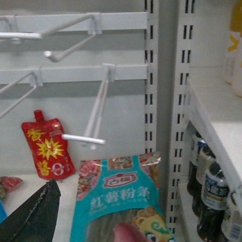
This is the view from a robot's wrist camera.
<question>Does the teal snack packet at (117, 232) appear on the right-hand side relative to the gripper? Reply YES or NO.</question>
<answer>NO.</answer>
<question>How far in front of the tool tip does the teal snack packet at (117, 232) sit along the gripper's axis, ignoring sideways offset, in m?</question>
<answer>0.230</answer>
